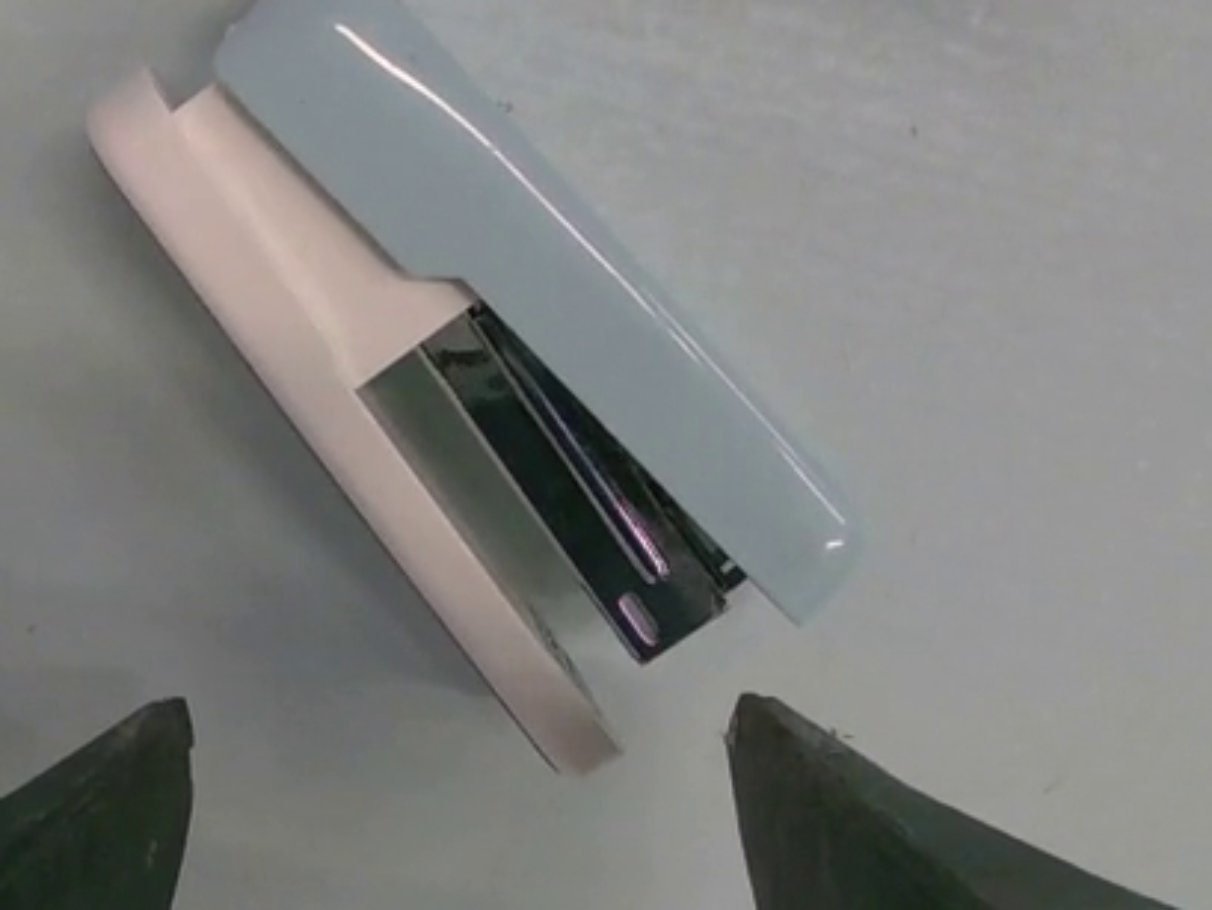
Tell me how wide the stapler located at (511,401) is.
1.7 in

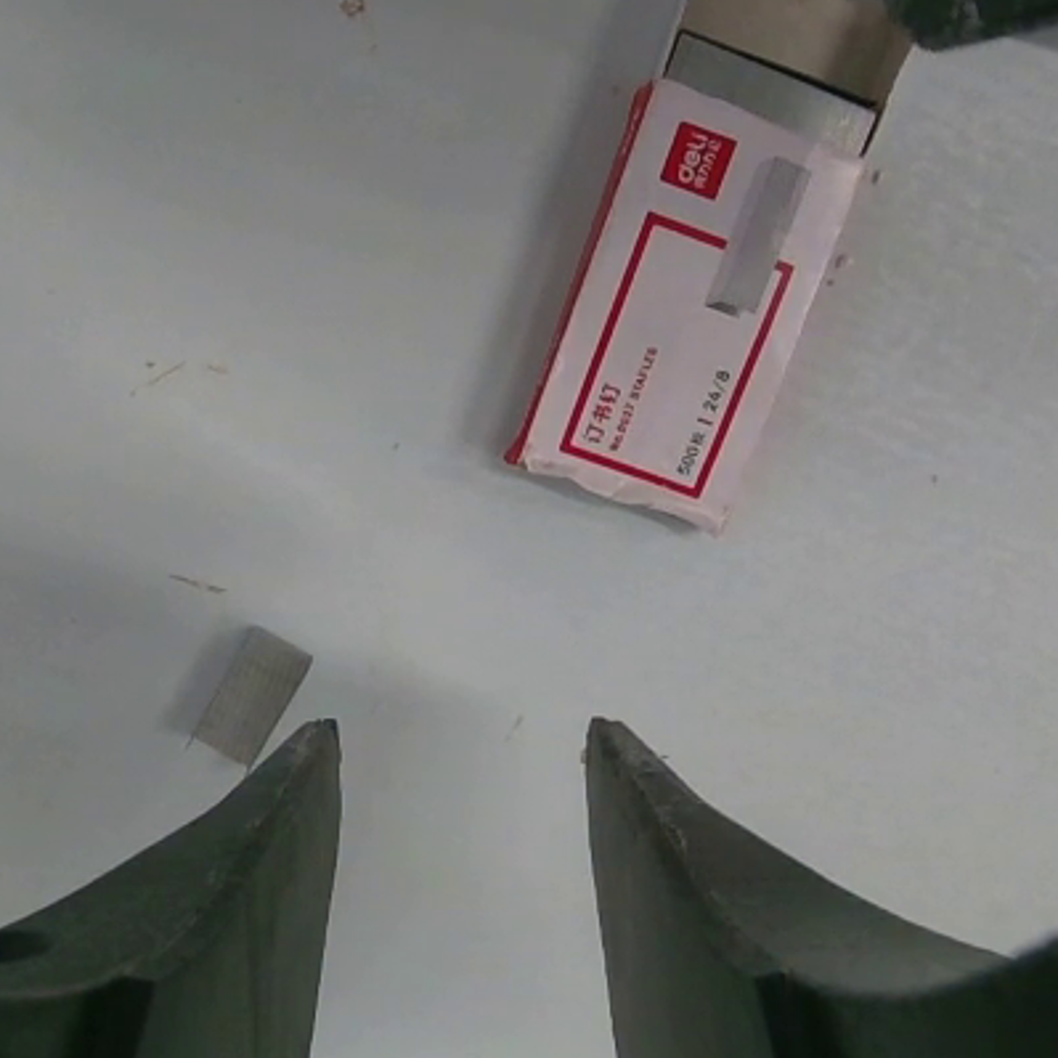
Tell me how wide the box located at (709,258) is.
1.5 in

